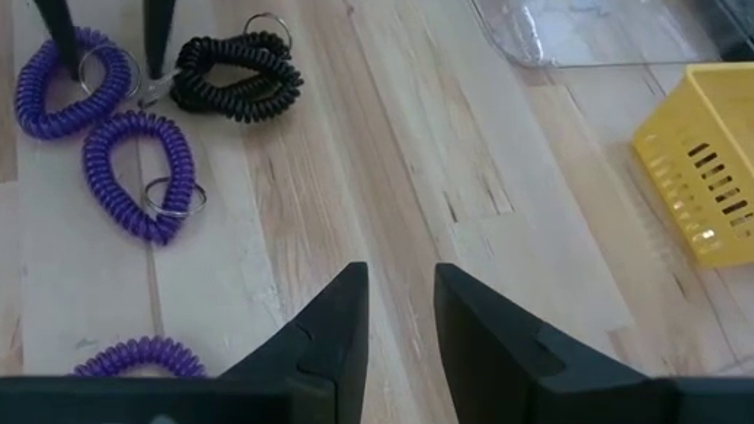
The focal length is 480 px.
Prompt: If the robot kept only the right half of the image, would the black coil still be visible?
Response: no

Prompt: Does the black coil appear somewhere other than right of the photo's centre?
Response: yes

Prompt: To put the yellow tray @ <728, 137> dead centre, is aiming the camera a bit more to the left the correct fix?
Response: no

